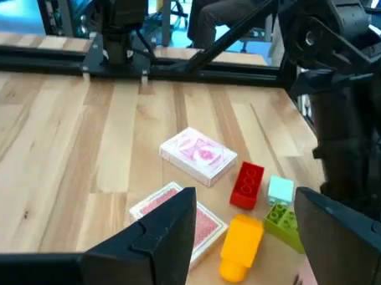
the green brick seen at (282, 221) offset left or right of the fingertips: Right: 0.06 meters.
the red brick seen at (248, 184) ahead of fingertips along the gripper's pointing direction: 0.22 meters.
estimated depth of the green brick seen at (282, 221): 0.32 meters.
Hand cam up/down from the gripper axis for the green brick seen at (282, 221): Down.
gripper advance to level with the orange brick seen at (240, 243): 0.12 meters.
